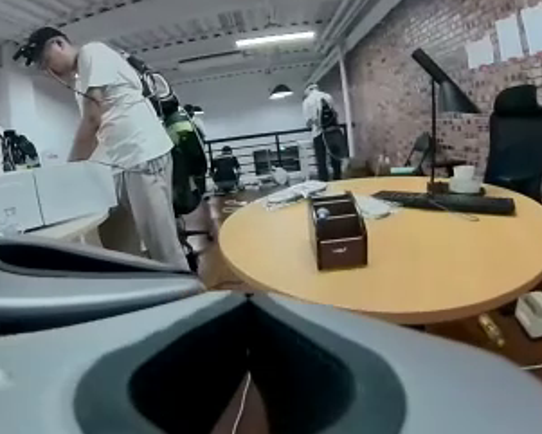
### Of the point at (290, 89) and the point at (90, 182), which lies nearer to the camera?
The point at (90, 182)

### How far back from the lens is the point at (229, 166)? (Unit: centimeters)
447 cm

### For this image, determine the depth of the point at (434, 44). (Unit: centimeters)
217 cm

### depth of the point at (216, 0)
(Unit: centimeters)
264 cm

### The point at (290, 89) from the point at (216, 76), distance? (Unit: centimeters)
143 cm

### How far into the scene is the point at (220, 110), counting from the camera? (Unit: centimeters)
478 cm

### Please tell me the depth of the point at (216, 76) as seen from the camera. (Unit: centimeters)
456 cm

